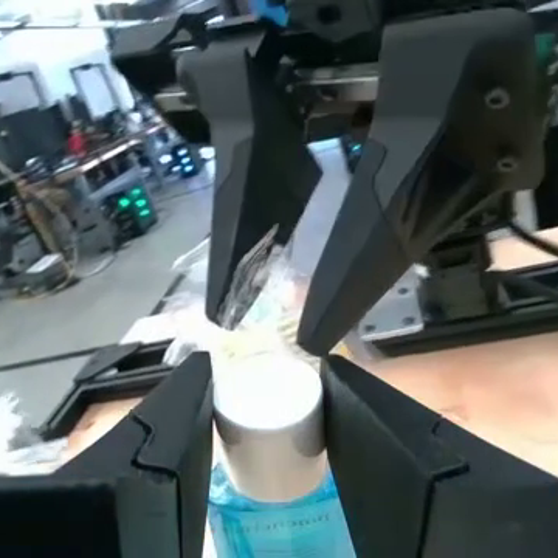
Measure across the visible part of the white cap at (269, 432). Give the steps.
Physical size ~ 2.9 cm
Edge pixels: (265, 354), (274, 501)
Apparent size = sqrt((274 - 265)**2 + (501 - 354)**2) = 147 px
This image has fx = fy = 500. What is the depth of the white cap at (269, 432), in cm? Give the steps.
Depth = focal length * physical size / apparent size = 500 * 2.9 / 147 = 9.9 cm
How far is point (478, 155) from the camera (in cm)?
12.9
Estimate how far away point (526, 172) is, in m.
0.13
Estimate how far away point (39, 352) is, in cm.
302.6
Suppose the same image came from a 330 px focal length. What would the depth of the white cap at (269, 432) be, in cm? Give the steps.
Depth = focal length * physical size / apparent size = 330 * 2.9 / 147 = 6.5 cm
